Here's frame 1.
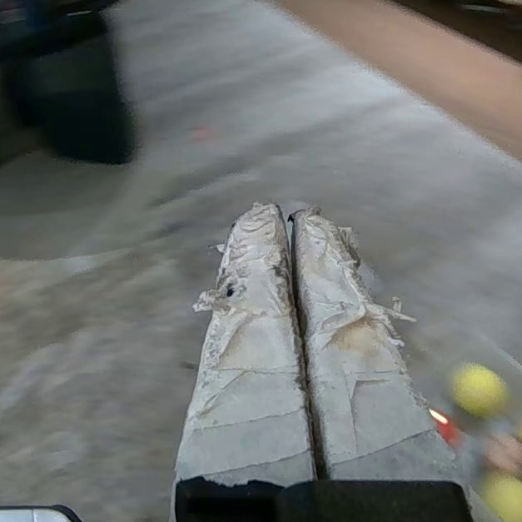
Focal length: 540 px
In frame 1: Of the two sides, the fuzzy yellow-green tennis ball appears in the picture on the right.
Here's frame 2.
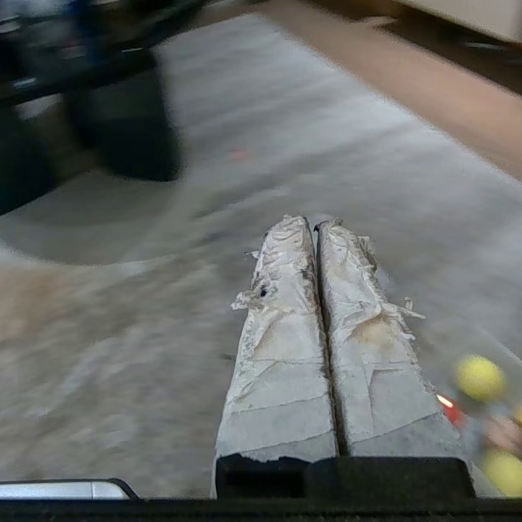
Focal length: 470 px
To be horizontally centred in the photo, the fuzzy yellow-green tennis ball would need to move left.
